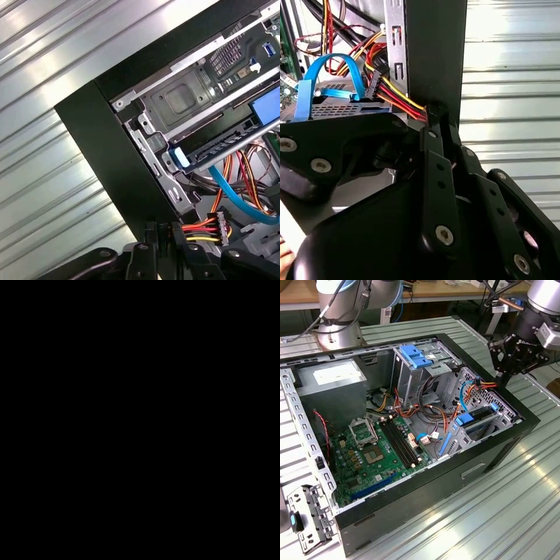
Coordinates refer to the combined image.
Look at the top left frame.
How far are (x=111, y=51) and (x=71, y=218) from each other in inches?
10.12

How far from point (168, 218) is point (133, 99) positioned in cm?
9.1

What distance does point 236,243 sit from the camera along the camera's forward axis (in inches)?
11.43

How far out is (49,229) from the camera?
353 mm

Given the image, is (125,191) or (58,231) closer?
(125,191)

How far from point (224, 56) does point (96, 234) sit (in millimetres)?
303

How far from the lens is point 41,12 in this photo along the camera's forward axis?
0.341 metres

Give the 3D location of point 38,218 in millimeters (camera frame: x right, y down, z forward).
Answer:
(-154, 120, 353)

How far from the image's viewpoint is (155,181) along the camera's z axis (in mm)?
167

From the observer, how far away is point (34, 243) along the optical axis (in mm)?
354

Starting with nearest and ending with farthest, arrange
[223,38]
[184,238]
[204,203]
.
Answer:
[184,238]
[223,38]
[204,203]

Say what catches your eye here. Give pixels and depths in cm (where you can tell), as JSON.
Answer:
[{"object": "disk", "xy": [224, 143], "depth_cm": 18.7}, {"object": "blue data cable", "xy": [235, 196]}]

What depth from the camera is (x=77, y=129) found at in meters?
0.169

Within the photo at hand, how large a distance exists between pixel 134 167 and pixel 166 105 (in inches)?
7.18

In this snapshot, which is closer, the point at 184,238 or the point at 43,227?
the point at 184,238

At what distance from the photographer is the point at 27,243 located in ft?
1.164

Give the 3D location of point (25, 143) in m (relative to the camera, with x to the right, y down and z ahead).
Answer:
(-0.171, 0.005, 0.351)

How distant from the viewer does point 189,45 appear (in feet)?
0.530
